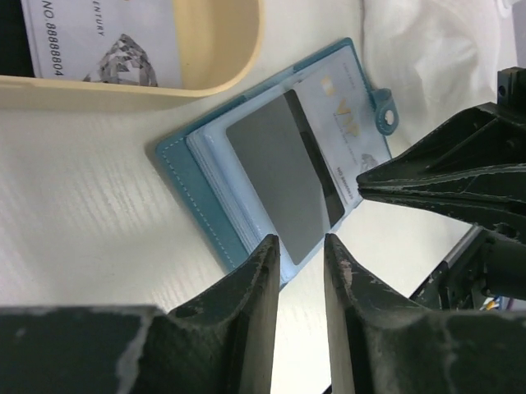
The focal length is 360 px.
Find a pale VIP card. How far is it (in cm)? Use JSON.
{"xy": [103, 41], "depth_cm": 13.3}
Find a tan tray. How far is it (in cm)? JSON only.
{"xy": [219, 24], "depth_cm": 16.0}
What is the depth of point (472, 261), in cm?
37.7
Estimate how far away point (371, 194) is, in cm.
20.1
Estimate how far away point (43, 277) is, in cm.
13.1
